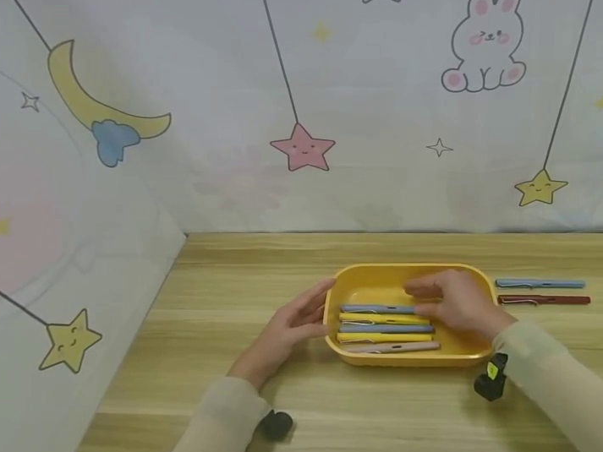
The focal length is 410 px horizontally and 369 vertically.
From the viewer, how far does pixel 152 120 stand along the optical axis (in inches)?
26.33

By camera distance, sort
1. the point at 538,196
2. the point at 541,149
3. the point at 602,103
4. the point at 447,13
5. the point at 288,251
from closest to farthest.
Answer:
1. the point at 447,13
2. the point at 602,103
3. the point at 541,149
4. the point at 538,196
5. the point at 288,251

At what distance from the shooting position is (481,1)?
1.434ft

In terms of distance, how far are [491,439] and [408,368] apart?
0.14 metres

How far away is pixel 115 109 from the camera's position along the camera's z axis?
2.180ft

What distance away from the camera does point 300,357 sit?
2.076 ft

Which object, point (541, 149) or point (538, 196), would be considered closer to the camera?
point (541, 149)

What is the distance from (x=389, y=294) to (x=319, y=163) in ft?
0.86

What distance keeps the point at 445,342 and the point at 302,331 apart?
207mm

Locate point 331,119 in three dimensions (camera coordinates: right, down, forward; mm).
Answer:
(46, -180, 619)

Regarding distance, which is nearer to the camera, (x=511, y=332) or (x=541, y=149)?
(x=511, y=332)

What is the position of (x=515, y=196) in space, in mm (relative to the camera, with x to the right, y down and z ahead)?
(370, -56, 667)

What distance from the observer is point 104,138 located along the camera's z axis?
0.66 m

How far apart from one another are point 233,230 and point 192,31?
0.40 metres

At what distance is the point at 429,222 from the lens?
2.437 feet

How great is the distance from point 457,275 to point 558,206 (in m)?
0.30

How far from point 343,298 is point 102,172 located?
1.343 ft

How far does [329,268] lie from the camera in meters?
0.73

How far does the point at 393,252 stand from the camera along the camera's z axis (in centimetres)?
72.4

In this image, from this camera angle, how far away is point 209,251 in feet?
2.68

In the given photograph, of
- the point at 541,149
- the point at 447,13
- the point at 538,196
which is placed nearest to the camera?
the point at 447,13

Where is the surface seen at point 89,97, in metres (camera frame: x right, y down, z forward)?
(-0.297, -0.206, 0.640)

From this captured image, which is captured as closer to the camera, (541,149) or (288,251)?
(541,149)
